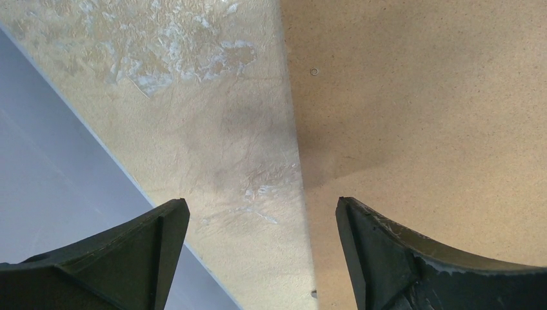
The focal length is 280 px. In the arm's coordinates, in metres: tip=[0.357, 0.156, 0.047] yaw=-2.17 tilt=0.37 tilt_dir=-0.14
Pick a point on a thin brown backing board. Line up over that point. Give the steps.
Thin brown backing board: at (420, 106)
Going straight down, the gripper lands at: (273, 173)
Gap right in the picture ≈ 0.076 m
Gap up in the picture ≈ 0.050 m
Picture right, in the arm's axes = (cos(yaw), sin(yaw)) = (cos(-2.17), sin(-2.17)) = (-0.564, -0.826)
Picture up, in the arm's axes = (-sin(yaw), cos(yaw)) = (0.826, -0.564)
Move = gap right × picture right + gap up × picture up = 0.076 × (-0.564, -0.826) + 0.050 × (0.826, -0.564) = (-0.002, -0.091) m
Target = tip + move = (0.357, 0.156) + (-0.002, -0.091) = (0.355, 0.065) m
Length of the move = √((-0.002)² + (-0.091)²) = 0.091 m
Lined up before the move (within 0.02 m)? 0.091 ≥ 0.02, so no
